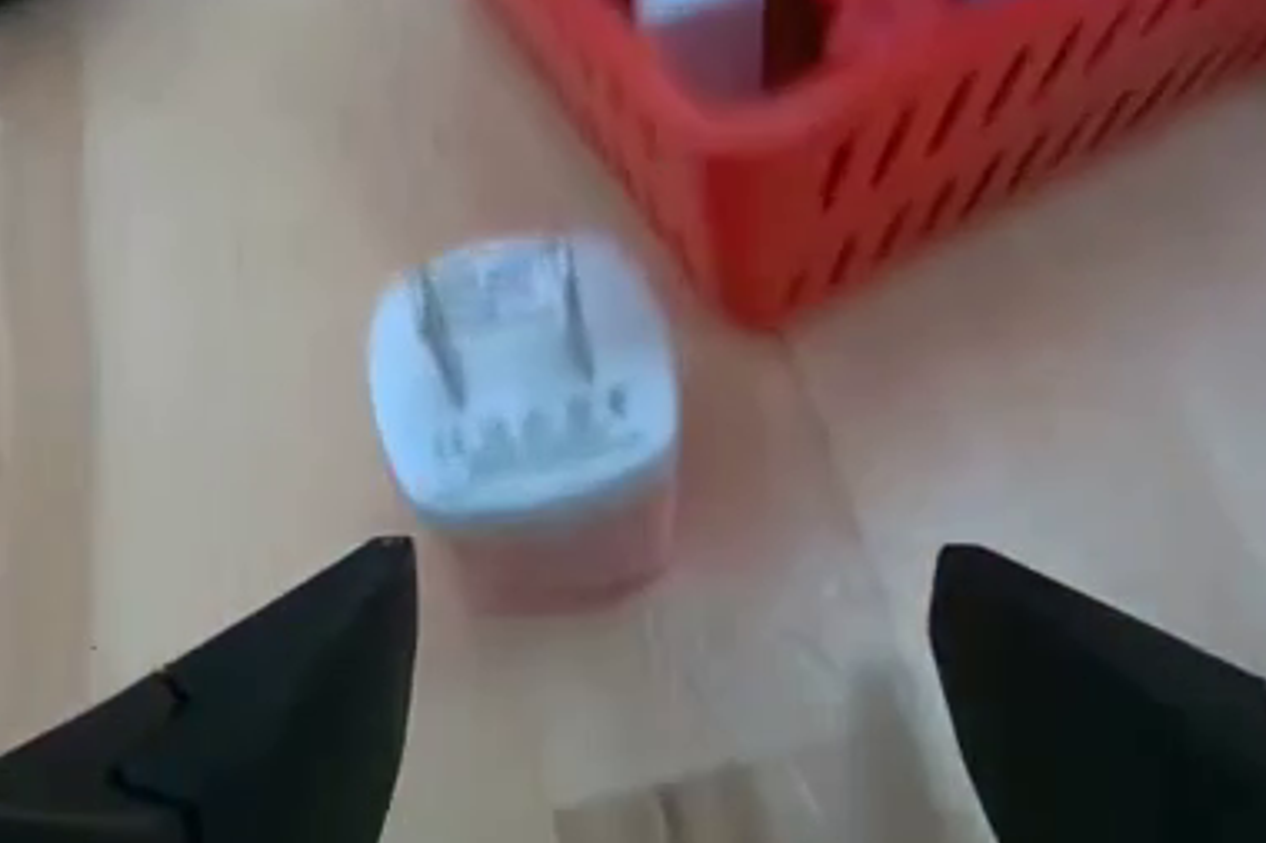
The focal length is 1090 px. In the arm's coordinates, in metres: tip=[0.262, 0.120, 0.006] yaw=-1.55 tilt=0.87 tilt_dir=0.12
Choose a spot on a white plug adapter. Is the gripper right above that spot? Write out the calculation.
White plug adapter: at (524, 411)
Spot straight below the gripper: (685, 647)
Offset right in the picture ≈ -0.014 m
Offset up in the picture ≈ 0.013 m
Picture right, in the arm's axes = (cos(yaw), sin(yaw)) = (cos(-1.55), sin(-1.55)) = (0.021, -1.000)
Picture up, in the arm's axes = (-sin(yaw), cos(yaw)) = (1.000, 0.021)
Move = offset right × picture right + offset up × picture up = -0.014 × (0.021, -1.000) + 0.013 × (1.000, 0.021) = (0.013, 0.014) m
Goal = tip + move = (0.262, 0.120) + (0.013, 0.014) = (0.275, 0.134) m
Length of the move = √(0.013² + 0.014²) = 0.019 m
Lined up (within 0.02 m)? 0.019 < 0.02, so yes
